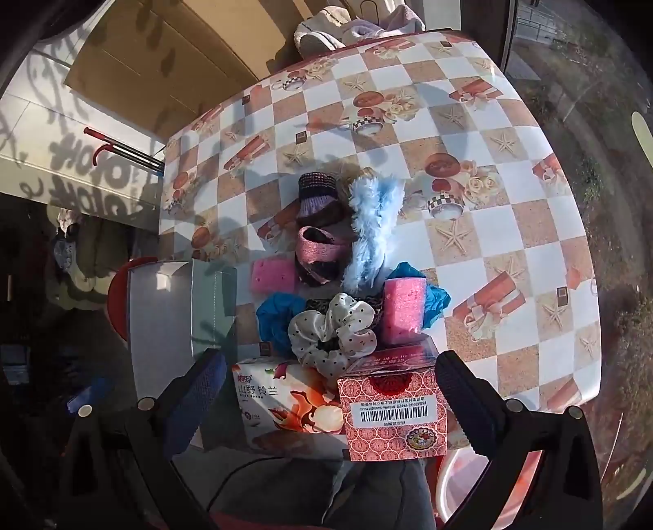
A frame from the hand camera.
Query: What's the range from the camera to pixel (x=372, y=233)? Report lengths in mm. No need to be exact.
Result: 264 millimeters.
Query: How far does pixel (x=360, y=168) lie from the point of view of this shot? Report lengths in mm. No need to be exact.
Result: 339 millimeters.
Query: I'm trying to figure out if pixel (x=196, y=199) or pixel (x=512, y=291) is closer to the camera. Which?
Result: Pixel (x=512, y=291).
